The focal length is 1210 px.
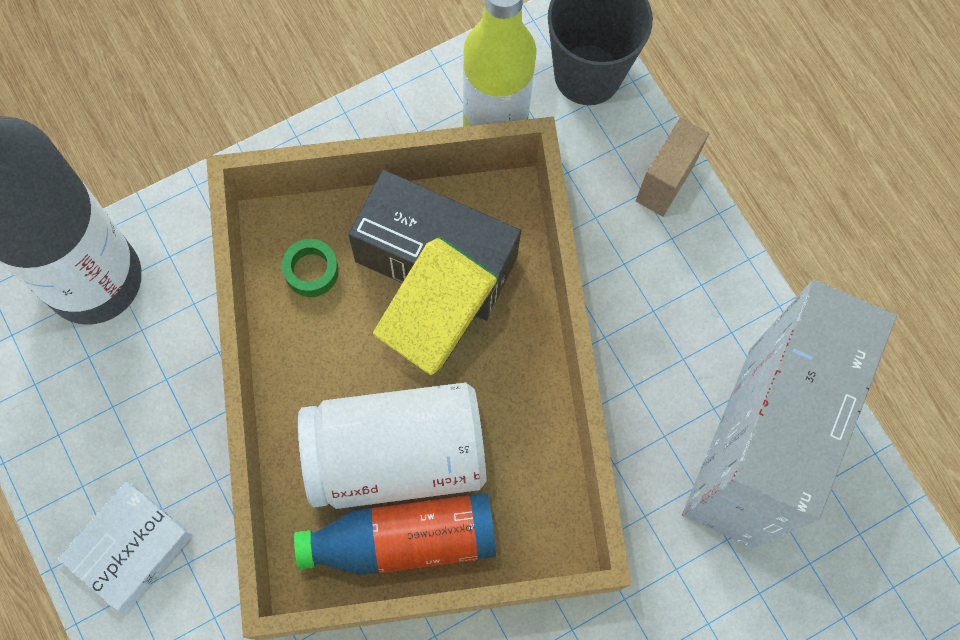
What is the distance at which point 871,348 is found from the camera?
0.861m

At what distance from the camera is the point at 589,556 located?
1009 mm

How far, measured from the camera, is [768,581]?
1009 millimetres

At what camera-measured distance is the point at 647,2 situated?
104.4 cm

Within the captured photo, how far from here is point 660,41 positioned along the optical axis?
214.4 centimetres

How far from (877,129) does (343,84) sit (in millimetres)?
936

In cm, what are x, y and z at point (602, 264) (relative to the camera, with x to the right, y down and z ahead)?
(11.0, -5.0, 108.5)

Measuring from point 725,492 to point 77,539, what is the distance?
1.704ft

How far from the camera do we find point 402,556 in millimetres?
961

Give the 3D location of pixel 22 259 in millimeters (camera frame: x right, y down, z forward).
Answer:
(-339, -45, 894)

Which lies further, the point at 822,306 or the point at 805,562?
the point at 805,562

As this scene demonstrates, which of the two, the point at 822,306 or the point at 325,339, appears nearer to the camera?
the point at 822,306

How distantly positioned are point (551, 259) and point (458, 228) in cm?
10.7

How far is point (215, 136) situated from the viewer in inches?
81.80

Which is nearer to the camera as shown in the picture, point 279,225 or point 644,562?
point 644,562

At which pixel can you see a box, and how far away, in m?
(422,221), 1.013 m

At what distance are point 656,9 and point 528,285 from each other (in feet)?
4.063

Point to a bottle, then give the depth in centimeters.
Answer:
(498, 66), 96.6 centimeters

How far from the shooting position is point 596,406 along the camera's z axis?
3.187ft
